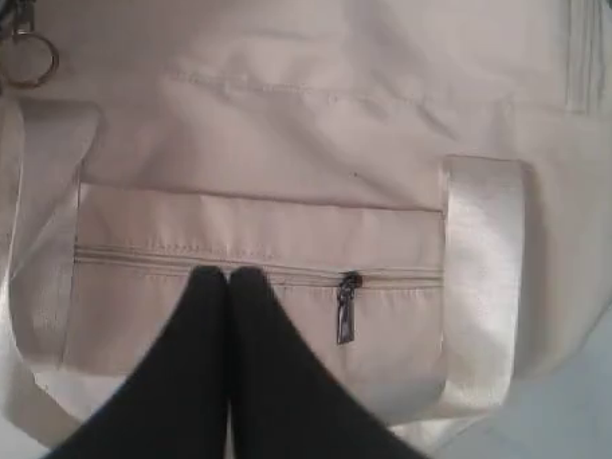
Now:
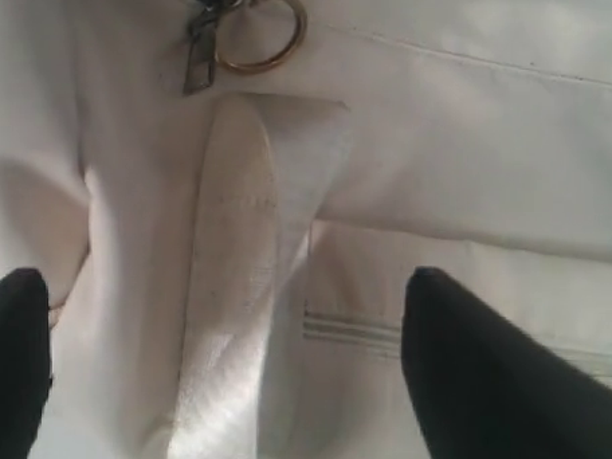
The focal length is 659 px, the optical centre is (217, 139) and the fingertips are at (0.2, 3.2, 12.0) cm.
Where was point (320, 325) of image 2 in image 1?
[88, 253]
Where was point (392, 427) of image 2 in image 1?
[146, 325]
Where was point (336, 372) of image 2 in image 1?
[99, 282]
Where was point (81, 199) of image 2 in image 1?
out of view
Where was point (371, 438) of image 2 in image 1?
[130, 329]
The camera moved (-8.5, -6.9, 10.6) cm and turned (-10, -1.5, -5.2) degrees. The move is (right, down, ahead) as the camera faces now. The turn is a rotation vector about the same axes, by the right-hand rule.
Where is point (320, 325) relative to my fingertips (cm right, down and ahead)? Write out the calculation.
In image 1: (88, 253)
Lens distortion: small
With the camera's turn undone = (88, 253) rotated by (10, 1.5, 5.2) degrees = (103, 126)
Disparity in x = 103 - 320 = -217 px
Pixels from centre = 103 - 217 = -114 px
Depth = (focal length × move right - pixels from centre × move ahead) / disparity = (659 × (-8.5) - (-114) × 10.6) / (-217) = (-5601.5 - (-1208.4)) / (-217) = -4393.1 / (-217) = 20.2 cm
Right of the camera = (x - centre x) × depth / focal length = (320 - 217) × 20.2 / 659 = 3.2 cm
Down from the camera = (y - centre y) × depth / focal length = (325 - 139) × 20.2 / 659 = 5.7 cm
Offset = (right, down, depth) - fingertips = (3.2, 5.7, 20.2) - (0.2, 3.2, 12.0) = (3.0, 2.5, 8.2) cm
Is that point where the fingertips would close? no
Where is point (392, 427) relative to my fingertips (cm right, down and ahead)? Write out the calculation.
In image 1: (146, 325)
Lens distortion: small
With the camera's turn undone = (146, 325) rotated by (10, 1.5, 5.2) degrees = (155, 199)
Disparity in x = 155 - 392 = -237 px
Pixels from centre = 155 - 217 = -62 px
Depth = (focal length × move right - pixels from centre × move ahead) / disparity = (659 × (-8.5) - (-62) × 10.6) / (-237) = (-5601.5 - (-657.2)) / (-237) = -4944.3 / (-237) = 20.9 cm
Right of the camera = (x - centre x) × depth / focal length = (392 - 217) × 20.9 / 659 = 5.6 cm
Down from the camera = (y - centre y) × depth / focal length = (427 - 139) × 20.9 / 659 = 9.1 cm
Offset = (right, down, depth) - fingertips = (5.6, 9.1, 20.9) - (0.2, 3.2, 12.0) = (5.4, 5.9, 8.9) cm
Is that point where the fingertips would close? no
